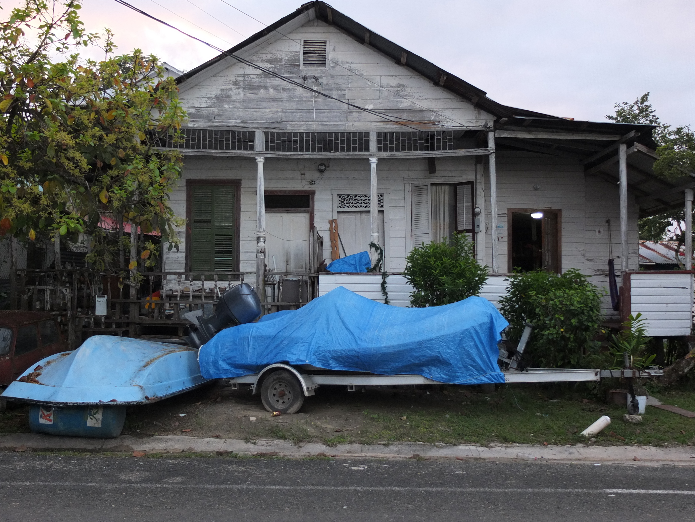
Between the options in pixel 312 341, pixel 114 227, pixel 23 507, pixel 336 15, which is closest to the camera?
pixel 23 507

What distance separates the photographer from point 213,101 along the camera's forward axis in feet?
39.1

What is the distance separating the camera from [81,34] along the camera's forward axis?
8276 mm

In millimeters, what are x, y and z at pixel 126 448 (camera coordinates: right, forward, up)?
(-2667, 6999, -2265)

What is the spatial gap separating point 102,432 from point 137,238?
20.6 ft

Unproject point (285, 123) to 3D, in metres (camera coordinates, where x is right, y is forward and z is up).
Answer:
(-1.28, 11.96, 2.83)

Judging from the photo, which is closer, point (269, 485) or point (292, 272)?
point (269, 485)

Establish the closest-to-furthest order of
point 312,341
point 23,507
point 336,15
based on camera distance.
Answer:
1. point 23,507
2. point 312,341
3. point 336,15

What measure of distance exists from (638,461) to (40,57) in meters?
9.56

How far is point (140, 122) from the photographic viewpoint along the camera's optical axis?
9.00 m

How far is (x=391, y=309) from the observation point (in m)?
8.59

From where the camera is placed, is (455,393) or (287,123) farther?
(287,123)

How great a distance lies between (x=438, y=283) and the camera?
962cm

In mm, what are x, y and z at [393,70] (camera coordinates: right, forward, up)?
(981, 12316, 4044)

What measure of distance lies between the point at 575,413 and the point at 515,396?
1.02 meters

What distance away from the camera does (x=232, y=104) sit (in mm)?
11982

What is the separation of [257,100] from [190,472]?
817cm

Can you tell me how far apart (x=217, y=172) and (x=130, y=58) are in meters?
4.45

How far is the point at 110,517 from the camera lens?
4.71 m

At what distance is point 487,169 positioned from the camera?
43.0 ft

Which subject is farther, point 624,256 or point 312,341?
point 624,256

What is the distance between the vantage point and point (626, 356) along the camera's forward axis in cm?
811

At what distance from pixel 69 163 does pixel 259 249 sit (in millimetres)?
3982
